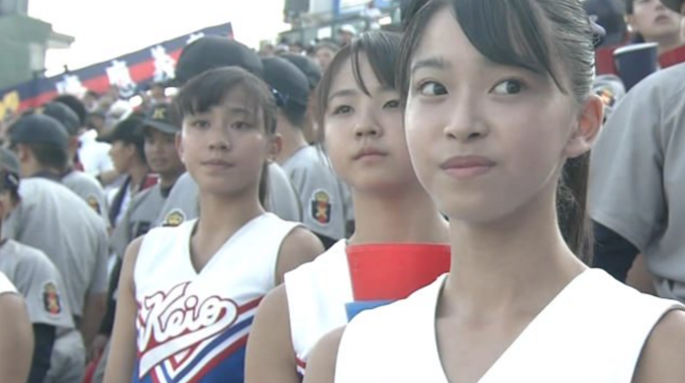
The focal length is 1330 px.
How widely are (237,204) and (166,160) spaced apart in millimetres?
3094

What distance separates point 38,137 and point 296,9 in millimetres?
26862

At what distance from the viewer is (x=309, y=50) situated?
17.7 metres

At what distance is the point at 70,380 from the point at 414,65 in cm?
425

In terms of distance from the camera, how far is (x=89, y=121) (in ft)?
51.1

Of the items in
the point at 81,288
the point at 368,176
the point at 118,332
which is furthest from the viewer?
the point at 81,288

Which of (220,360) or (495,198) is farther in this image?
(220,360)

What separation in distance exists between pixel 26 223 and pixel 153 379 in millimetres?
3216

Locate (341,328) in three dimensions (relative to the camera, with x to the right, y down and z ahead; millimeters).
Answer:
(-1, 203, 1959)

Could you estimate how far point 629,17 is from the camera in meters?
6.87

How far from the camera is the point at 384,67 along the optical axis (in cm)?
277

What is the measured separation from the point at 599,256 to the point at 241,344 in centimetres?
90

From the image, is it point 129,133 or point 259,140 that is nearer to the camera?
point 259,140

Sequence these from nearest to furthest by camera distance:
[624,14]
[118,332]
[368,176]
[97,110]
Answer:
1. [368,176]
2. [118,332]
3. [624,14]
4. [97,110]

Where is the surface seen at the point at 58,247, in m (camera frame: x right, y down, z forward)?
(-1.34, 0.26, 6.25)

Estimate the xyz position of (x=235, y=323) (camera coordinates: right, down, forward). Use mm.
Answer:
(-261, 324, 3245)

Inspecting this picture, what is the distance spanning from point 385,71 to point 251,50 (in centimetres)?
289

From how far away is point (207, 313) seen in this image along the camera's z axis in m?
3.26

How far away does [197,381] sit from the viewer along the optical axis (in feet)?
10.5

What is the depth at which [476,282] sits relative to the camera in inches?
73.5

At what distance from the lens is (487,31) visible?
1809mm

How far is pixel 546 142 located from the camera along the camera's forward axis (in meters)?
1.79

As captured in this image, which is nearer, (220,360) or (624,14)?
(220,360)
